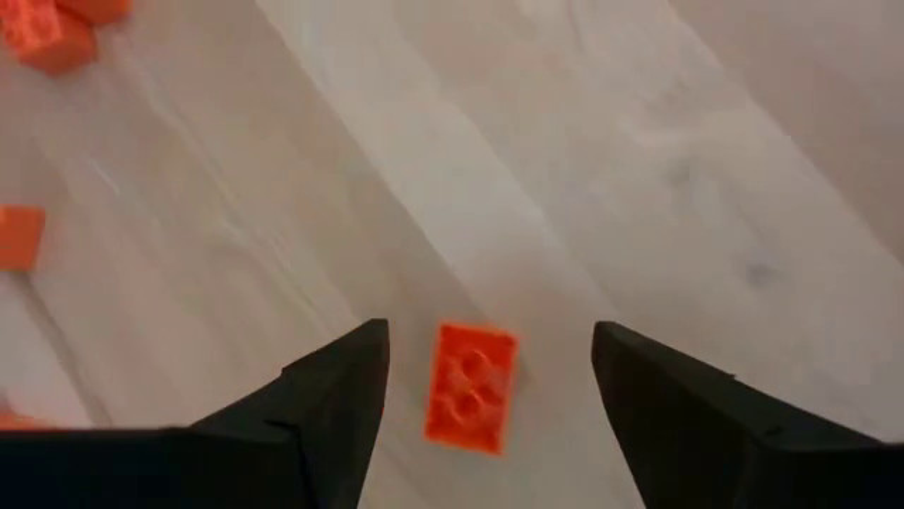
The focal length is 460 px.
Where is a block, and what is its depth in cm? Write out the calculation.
Pixel: (473, 388)
Edge pixels: (461, 447), (479, 327)
Size in the image = √((479 - 461)² + (447 - 327)²) = 121 px
Real size ≈ 4.5 cm
Distance from the camera = focal length · real size / size in the image = 460 · 4.5 / 121 = 17.1 cm
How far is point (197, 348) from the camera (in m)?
0.220
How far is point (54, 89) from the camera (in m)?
0.243
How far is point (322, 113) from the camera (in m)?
0.212
